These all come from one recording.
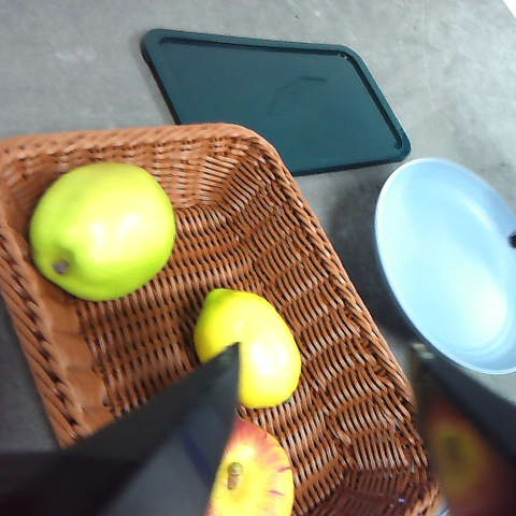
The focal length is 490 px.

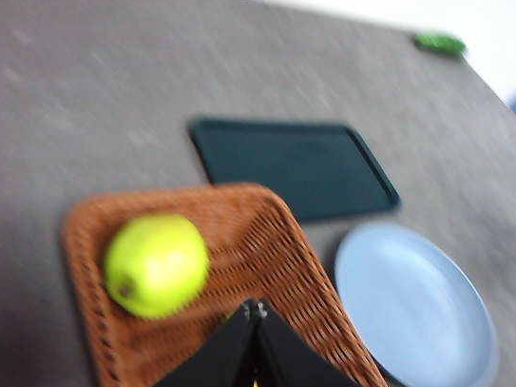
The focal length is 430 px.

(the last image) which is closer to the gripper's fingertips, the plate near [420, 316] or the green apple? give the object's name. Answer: the green apple
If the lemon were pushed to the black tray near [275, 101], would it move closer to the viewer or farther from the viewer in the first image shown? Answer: farther
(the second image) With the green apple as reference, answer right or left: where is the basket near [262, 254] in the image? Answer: right
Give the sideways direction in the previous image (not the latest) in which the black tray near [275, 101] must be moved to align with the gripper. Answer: right
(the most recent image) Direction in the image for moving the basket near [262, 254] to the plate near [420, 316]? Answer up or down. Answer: down
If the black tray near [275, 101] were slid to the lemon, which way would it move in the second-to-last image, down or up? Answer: down
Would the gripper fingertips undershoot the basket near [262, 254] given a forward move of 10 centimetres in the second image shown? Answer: yes
